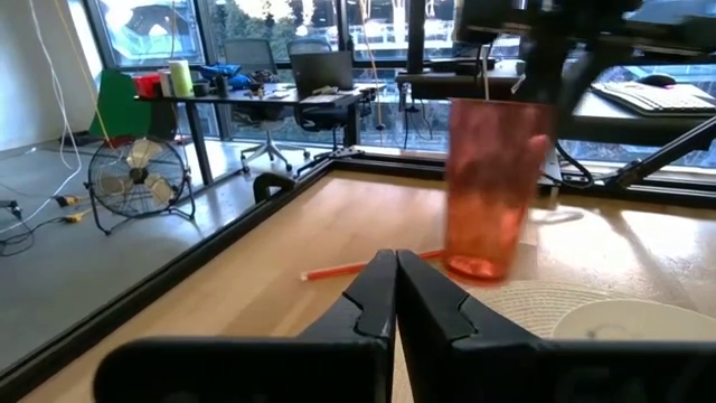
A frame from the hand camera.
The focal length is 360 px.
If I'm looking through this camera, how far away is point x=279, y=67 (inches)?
136.7 in
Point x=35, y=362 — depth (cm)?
30.4 cm
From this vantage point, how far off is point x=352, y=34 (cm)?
310.4 cm
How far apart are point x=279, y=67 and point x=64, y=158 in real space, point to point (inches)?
105.8 in
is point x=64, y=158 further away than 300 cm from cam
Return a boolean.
True
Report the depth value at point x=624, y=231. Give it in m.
0.479 m
